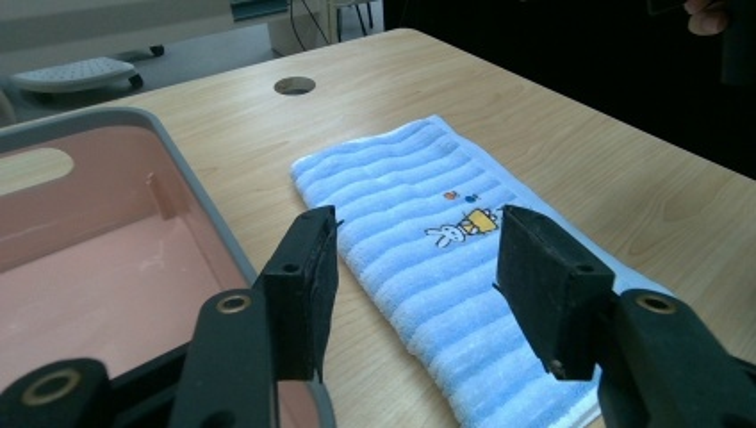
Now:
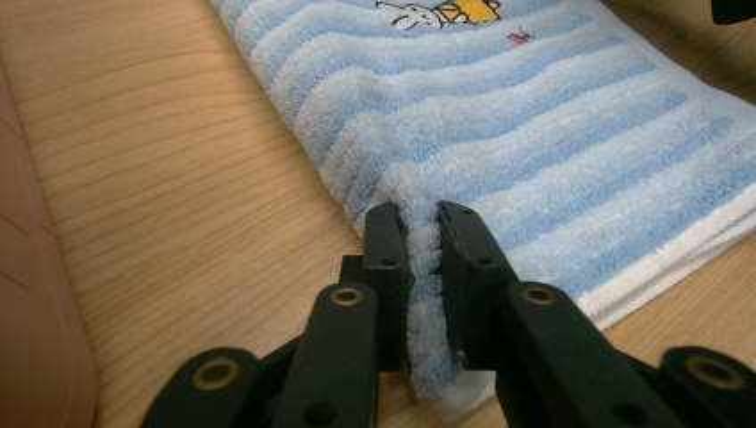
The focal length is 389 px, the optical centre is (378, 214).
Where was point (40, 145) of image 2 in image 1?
hidden
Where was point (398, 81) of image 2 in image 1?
[447, 287]
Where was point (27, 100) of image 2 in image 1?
hidden
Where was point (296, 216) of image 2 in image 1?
[400, 370]
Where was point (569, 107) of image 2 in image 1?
hidden
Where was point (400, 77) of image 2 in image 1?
[447, 280]
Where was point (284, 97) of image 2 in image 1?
[385, 298]
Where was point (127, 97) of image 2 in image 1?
hidden
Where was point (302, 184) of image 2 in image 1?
[400, 349]
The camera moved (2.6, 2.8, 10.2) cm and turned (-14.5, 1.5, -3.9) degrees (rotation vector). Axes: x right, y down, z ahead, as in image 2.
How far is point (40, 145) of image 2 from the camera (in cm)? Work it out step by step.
Match in image 1: hidden, so can't triangulate
Depth ≈ 12.8 cm
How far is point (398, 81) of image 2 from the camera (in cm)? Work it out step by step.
Match in image 1: (447, 287)
Lens distortion: small
Without the rotation = (447, 287) rotated by (14.5, -1.5, 3.9) degrees = (434, 192)
Disparity in y = 192 − 81 = 111 px
Pixels from centre = 192 − 214 = -22 px
Depth = (focal length × move down − pixels from centre × move ahead) ÷ disparity = (389 × 2.8 − (-22) × 10.2) ÷ 111 = (1089.2 − (-224.4)) ÷ 111 = 1313.6 ÷ 111 = 11.8 cm
